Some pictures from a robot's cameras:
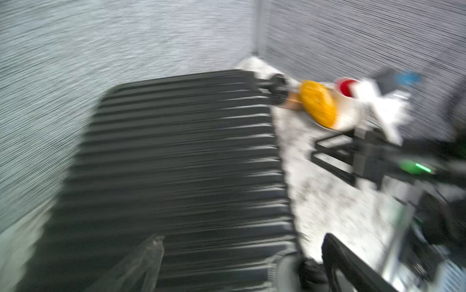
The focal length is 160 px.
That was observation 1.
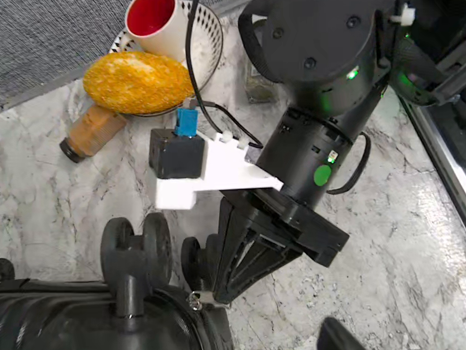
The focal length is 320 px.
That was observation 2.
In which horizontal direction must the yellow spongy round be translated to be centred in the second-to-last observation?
left

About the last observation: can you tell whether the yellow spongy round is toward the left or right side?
left

